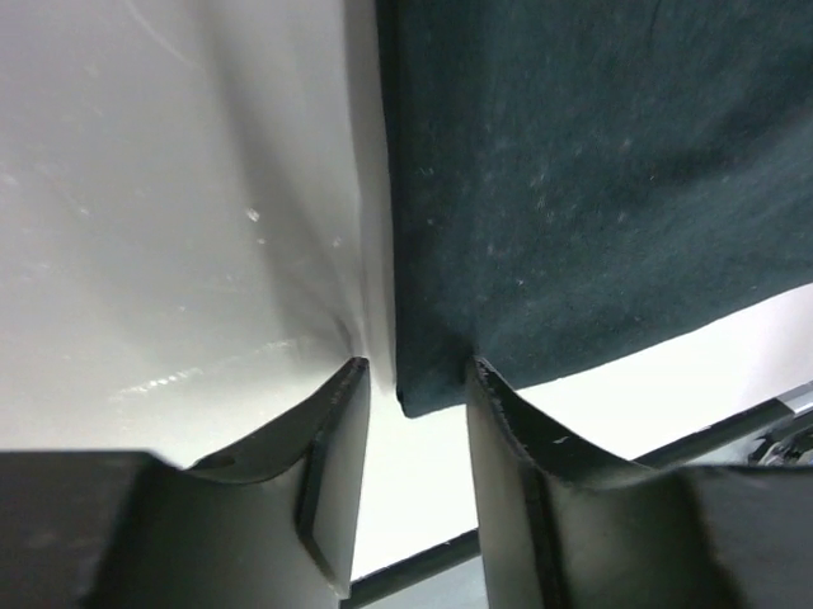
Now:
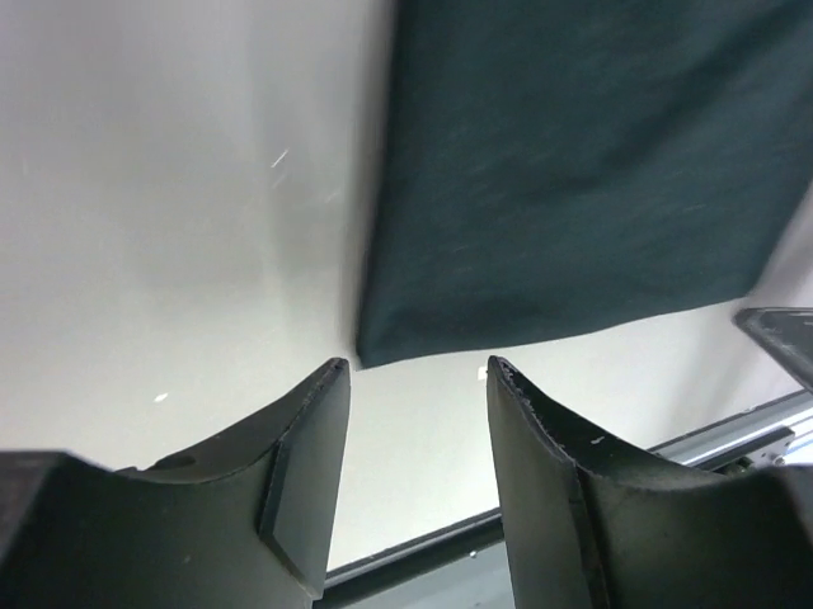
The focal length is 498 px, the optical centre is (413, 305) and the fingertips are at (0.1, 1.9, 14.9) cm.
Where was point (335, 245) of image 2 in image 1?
[359, 291]
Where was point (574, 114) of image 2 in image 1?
[681, 75]
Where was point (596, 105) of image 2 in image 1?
[715, 55]
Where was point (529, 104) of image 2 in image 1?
[611, 76]
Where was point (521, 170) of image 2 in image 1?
[604, 164]
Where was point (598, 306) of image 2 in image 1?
[713, 299]
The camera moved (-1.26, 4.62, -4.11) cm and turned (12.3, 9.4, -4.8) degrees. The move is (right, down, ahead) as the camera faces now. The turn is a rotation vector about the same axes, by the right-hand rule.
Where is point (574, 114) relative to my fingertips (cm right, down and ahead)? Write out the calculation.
In image 1: (681, 75)
Lens distortion: small
Corrected for the turn = (681, 75) rotated by (-12.3, -9.4, 4.8) degrees = (582, 222)
Disparity in y = 222 − 114 = 108 px
Pixels from centre = 222 − 305 = -83 px
Depth = (focal length × move down − pixels from centre × move ahead) ÷ disparity = (498 × 4.62 − (-83) × (-4.11)) ÷ 108 = (2300.76 − 341.13) ÷ 108 = 1959.63 ÷ 108 = 18.1 cm
Right of the camera = (x − centre x) × depth ÷ focal length = (574 − 413) × 18.1 ÷ 498 = 5.9 cm
Down from the camera = (y − centre y) × depth ÷ focal length = (114 − 305) × 18.1 ÷ 498 = -6.9 cm
Offset = (right, down, depth) − fingertips = (5.9, -6.9, 18.1) − (0.1, 1.9, 14.9) = (5.8, -8.8, 3.2) cm
Between the fingers? no
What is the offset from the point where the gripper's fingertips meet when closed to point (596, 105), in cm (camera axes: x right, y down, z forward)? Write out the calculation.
In image 1: (715, 55)
Lens distortion: small
Corrected for the turn = (715, 55) rotated by (-12.3, -9.4, 4.8) degrees = (609, 210)
Disparity in y = 210 − 105 = 105 px
Pixels from centre = 210 − 305 = -95 px
Depth = (focal length × move down − pixels from centre × move ahead) ÷ disparity = (498 × 4.62 − (-95) × (-4.11)) ÷ 105 = (2300.76 − 390.45) ÷ 105 = 1910.31 ÷ 105 = 18.2 cm
Right of the camera = (x − centre x) × depth ÷ focal length = (596 − 413) × 18.2 ÷ 498 = 6.7 cm
Down from the camera = (y − centre y) × depth ÷ focal length = (105 − 305) × 18.2 ÷ 498 = -7.3 cm
Offset = (right, down, depth) − fingertips = (6.7, -7.3, 18.2) − (0.1, 1.9, 14.9) = (6.6, -9.2, 3.3) cm
Between the fingers? no
